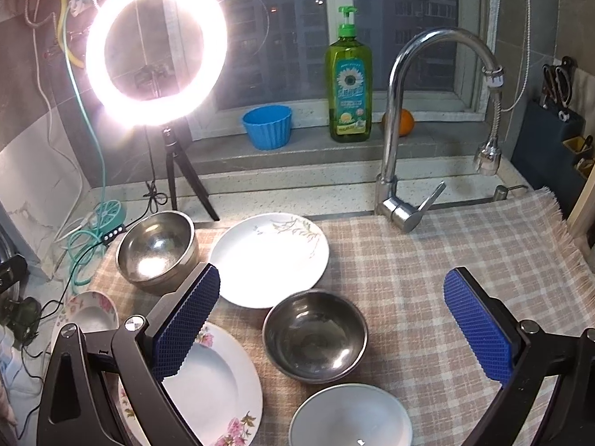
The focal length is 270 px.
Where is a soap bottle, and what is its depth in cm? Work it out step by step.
Location: (348, 87)
Endpoints: (325, 73), (372, 73)
Apparent size = 372 - 325 = 47 px
Physical size ≈ 9.0 cm
Depth = focal length * physical size / apparent size = 270 * 9.0 / 47 = 51.7 cm
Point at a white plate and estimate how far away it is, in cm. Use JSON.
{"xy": [268, 258], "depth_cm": 40.6}
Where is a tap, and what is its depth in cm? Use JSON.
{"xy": [393, 109], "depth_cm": 35.9}
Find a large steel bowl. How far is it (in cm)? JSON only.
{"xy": [156, 250], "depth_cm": 37.3}
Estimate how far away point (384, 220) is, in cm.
45.8
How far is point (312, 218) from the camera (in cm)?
52.0
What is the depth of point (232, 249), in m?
0.41
